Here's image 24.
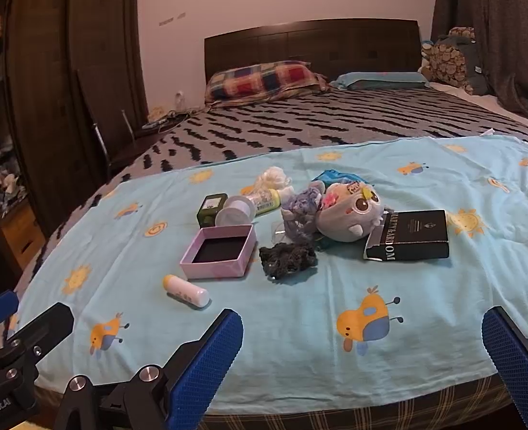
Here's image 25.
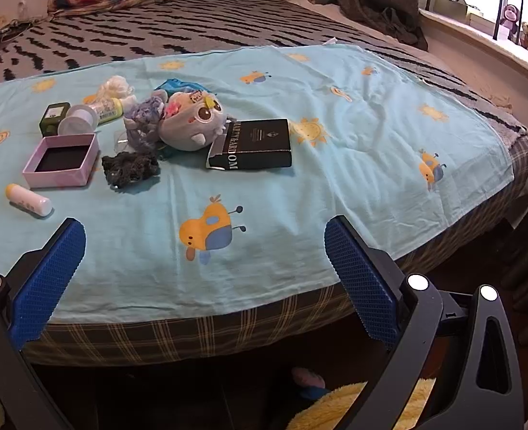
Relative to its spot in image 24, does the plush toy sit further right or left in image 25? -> Left
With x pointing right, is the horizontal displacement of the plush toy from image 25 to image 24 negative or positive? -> Positive
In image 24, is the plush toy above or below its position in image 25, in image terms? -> Below
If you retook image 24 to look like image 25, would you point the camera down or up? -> Down
